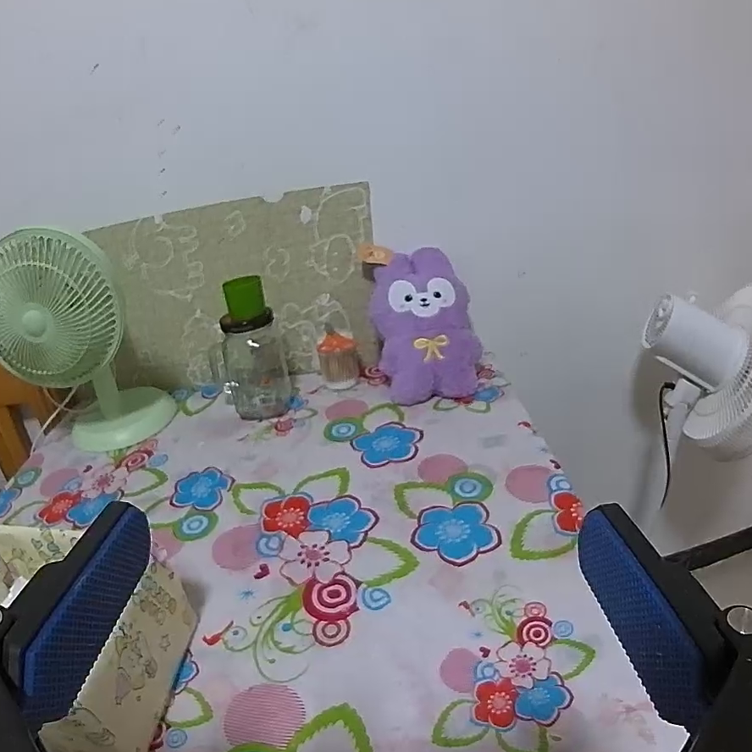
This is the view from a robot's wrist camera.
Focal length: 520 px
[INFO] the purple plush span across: 122 mm
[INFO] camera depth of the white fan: 614 mm
